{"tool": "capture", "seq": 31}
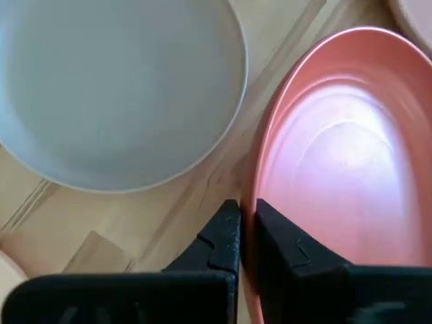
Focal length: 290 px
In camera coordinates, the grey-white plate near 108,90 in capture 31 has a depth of 0.22 meters.
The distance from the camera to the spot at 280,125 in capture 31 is 0.14 meters.
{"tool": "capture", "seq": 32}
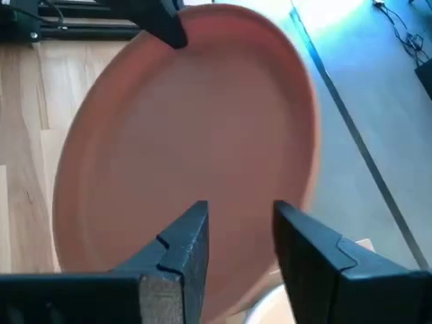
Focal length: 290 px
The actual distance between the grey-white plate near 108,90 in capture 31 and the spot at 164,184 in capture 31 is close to 0.08 meters.
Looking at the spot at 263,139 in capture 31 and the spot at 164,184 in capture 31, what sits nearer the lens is the spot at 263,139 in capture 31.
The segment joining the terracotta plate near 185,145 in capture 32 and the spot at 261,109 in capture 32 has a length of 0.05 meters.
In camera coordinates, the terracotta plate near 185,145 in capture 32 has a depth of 0.18 meters.
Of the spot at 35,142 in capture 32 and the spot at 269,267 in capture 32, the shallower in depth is the spot at 269,267 in capture 32.
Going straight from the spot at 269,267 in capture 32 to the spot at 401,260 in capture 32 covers 1.80 meters.
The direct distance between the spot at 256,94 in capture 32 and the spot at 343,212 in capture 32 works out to 1.59 meters.
